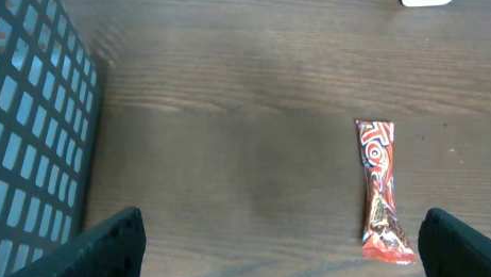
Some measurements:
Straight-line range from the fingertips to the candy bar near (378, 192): 31.5 cm.
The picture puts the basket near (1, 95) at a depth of 25.0 cm.
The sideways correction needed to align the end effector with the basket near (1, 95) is 20.4 cm left.
